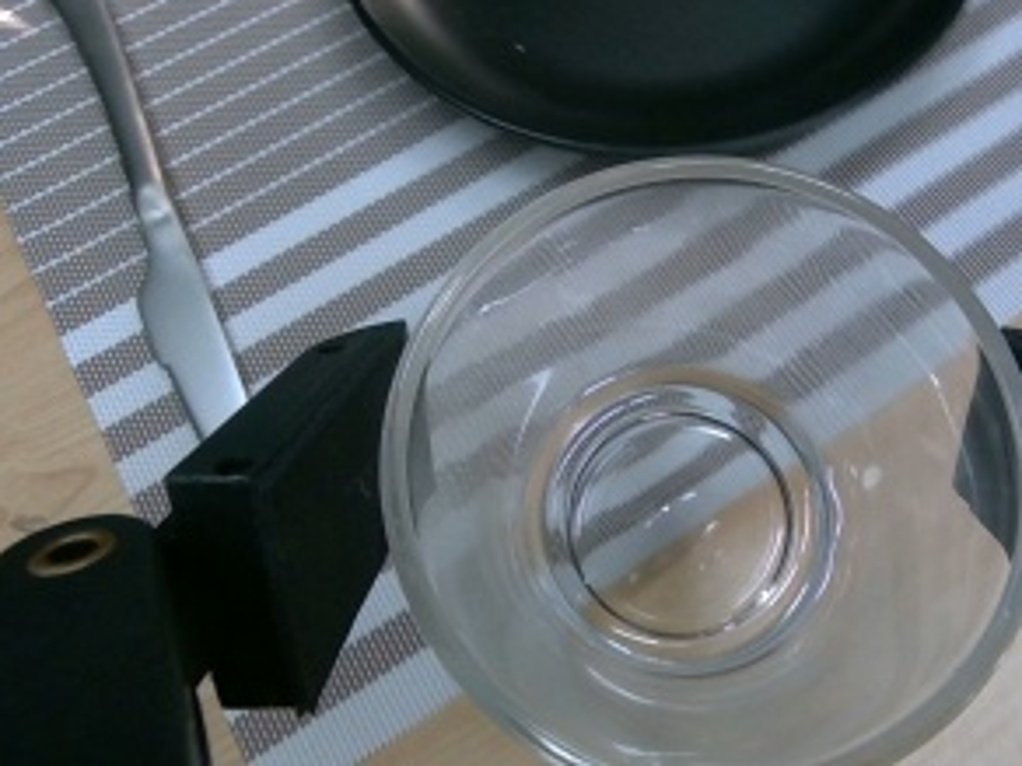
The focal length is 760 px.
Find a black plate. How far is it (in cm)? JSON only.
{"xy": [624, 40], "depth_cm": 24.4}
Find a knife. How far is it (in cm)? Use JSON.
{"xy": [176, 302], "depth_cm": 22.6}
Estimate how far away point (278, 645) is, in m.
0.070
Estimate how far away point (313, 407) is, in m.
0.078
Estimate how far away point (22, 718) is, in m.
0.049
